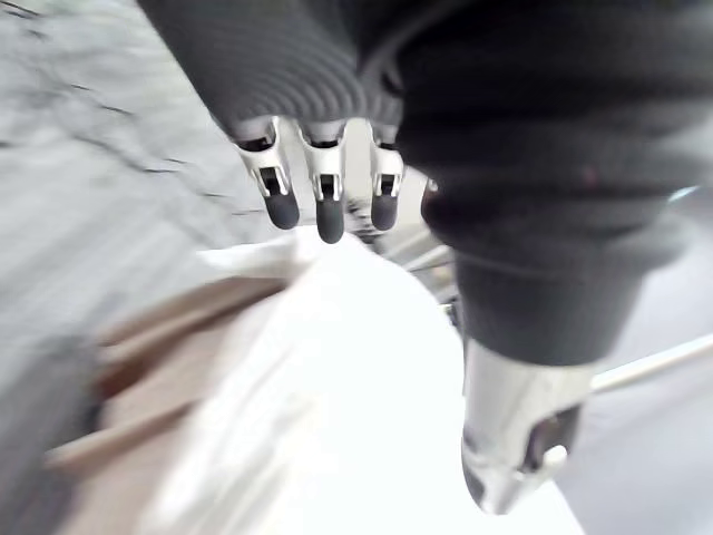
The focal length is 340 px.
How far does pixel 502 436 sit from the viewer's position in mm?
75

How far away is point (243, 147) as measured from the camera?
0.13m

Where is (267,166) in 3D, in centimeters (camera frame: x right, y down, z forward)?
(-4.2, -4.8, 14.6)

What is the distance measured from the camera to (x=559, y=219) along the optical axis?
55 mm

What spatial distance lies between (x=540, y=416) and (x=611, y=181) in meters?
0.05

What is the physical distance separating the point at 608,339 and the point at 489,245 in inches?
1.14

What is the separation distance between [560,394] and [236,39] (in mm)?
92

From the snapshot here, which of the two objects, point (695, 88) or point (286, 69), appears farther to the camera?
point (286, 69)

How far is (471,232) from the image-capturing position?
0.201ft

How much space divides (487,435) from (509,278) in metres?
0.04

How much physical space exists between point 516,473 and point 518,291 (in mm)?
49

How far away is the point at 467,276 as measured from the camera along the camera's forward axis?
0.220 ft

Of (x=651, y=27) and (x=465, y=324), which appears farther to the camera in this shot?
(x=465, y=324)

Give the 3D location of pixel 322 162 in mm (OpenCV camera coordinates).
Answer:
(-20, -54, 156)

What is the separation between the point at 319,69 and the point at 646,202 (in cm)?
6.2

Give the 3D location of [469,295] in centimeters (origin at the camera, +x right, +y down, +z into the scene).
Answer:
(2.1, 0.4, 6.8)

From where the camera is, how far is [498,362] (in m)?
0.07

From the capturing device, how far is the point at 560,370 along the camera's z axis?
63 millimetres

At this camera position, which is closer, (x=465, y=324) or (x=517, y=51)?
(x=517, y=51)

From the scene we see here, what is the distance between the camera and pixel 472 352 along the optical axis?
71 millimetres

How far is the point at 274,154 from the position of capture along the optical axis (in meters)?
0.14
